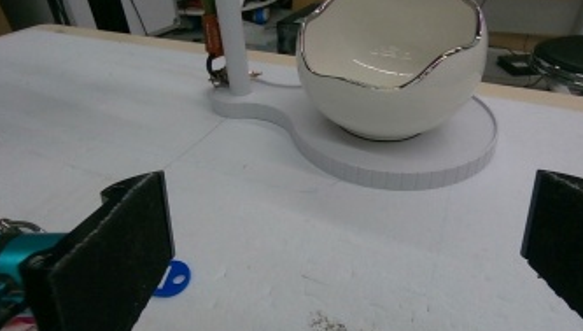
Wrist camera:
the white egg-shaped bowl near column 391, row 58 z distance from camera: 12.4in
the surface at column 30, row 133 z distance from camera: 13.6in
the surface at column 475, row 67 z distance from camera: 9.4in
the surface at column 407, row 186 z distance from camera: 10.1in
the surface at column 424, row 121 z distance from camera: 9.9in
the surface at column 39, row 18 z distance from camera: 78.4in
